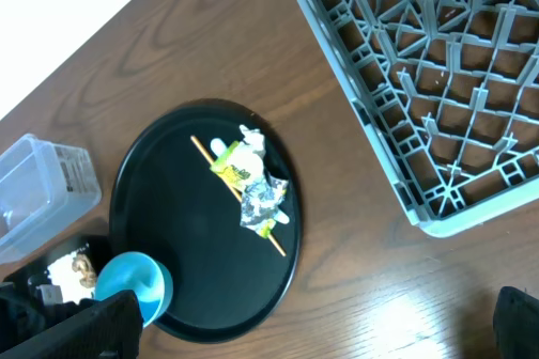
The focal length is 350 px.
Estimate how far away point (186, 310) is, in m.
0.55
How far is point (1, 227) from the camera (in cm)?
72.4
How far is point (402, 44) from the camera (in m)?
0.43
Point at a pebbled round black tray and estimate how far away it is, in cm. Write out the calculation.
Location: (174, 213)
Opposite edges: (151, 124), (265, 317)
Apparent span = √((265 - 151)² + (317 - 124)²) = 224 px
True span ≈ 35.6 cm
Depth = focal length · true span / apparent span = 350 · 35.6 / 224 = 55.6 cm
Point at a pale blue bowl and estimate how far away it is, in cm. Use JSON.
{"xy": [134, 272], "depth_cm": 55.3}
